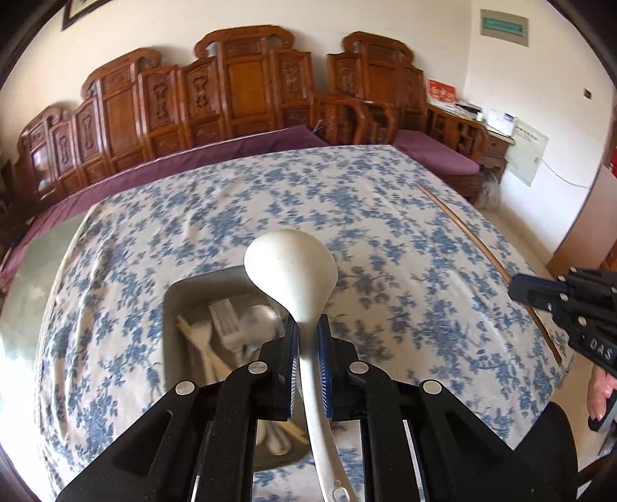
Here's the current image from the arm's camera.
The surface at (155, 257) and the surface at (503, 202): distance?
The estimated distance from the surface at (503, 202) to the surface at (155, 257) is 2.104 m.
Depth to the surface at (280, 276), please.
The surface at (280, 276) is at a depth of 0.118 m.
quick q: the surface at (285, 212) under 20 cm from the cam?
no
